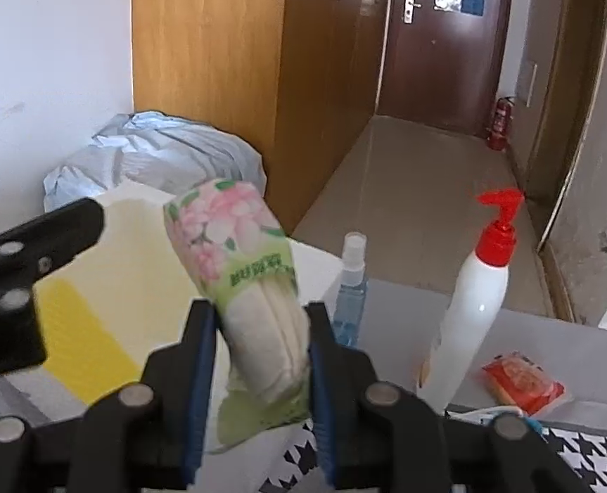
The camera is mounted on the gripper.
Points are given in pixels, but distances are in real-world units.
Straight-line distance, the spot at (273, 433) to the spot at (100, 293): 15cm.
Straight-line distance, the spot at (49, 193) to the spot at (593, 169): 204cm.
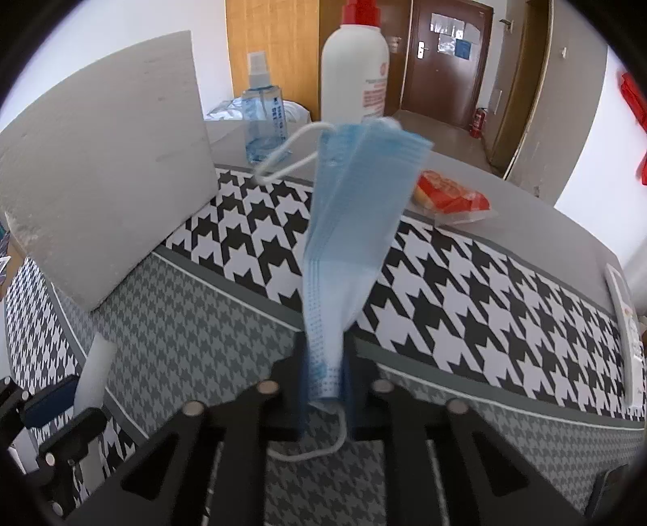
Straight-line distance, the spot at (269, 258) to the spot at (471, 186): 23cm.
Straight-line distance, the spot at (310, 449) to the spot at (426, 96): 370cm.
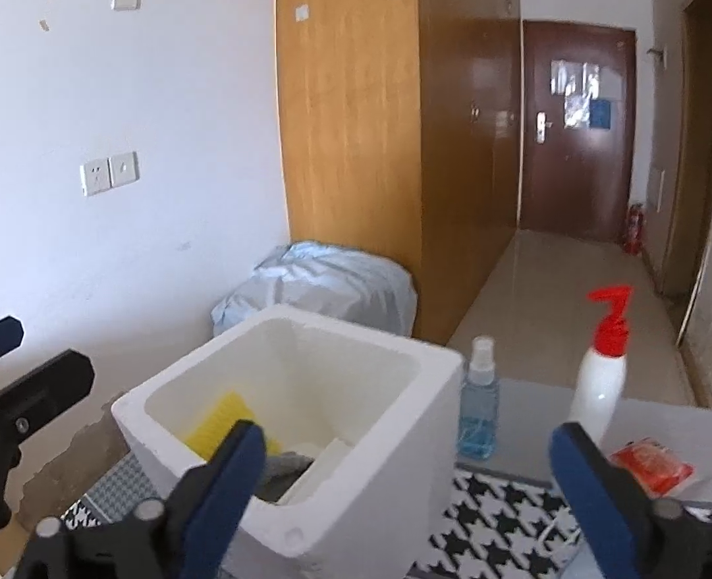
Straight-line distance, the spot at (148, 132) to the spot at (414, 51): 86cm.
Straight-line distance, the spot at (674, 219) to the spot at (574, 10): 208cm.
